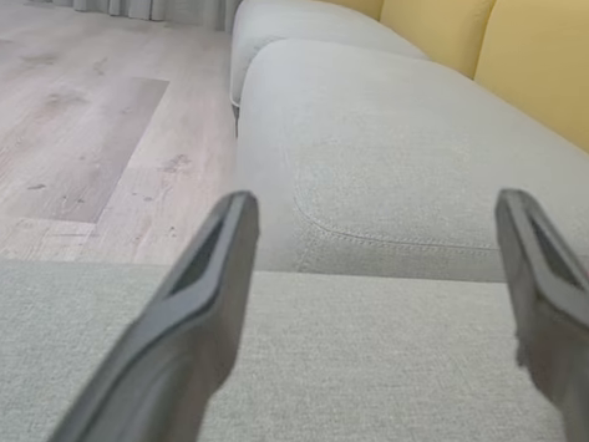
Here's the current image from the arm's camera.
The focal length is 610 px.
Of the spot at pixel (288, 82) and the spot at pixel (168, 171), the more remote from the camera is the spot at pixel (168, 171).
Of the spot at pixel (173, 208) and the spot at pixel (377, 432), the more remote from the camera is the spot at pixel (173, 208).
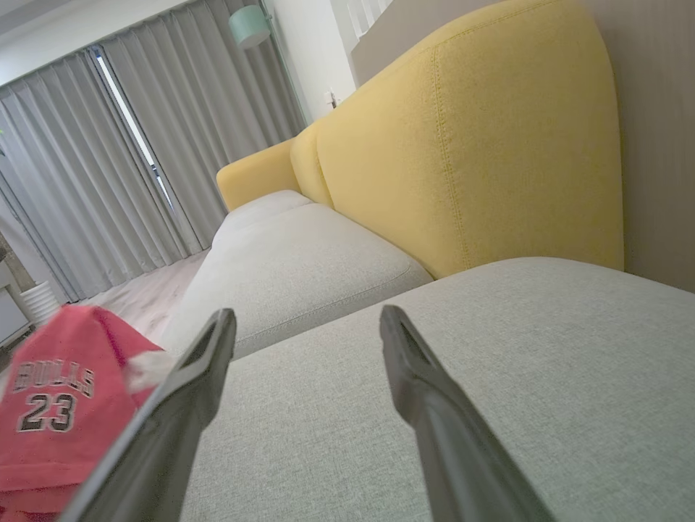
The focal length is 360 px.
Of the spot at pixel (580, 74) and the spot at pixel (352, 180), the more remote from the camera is the spot at pixel (352, 180).
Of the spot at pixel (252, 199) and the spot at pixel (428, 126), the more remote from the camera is the spot at pixel (252, 199).
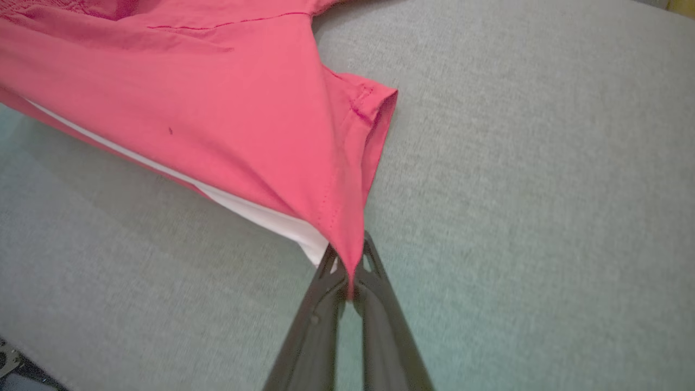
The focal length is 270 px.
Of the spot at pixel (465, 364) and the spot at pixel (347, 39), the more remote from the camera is the spot at pixel (347, 39).
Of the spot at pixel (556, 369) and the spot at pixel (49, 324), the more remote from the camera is the spot at pixel (49, 324).
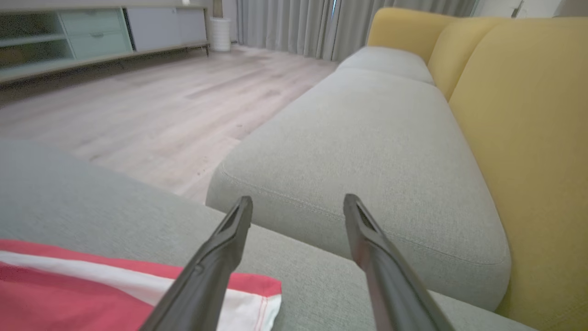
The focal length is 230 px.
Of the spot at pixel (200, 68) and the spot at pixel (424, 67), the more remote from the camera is the spot at pixel (200, 68).
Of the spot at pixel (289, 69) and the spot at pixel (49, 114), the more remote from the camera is the spot at pixel (289, 69).
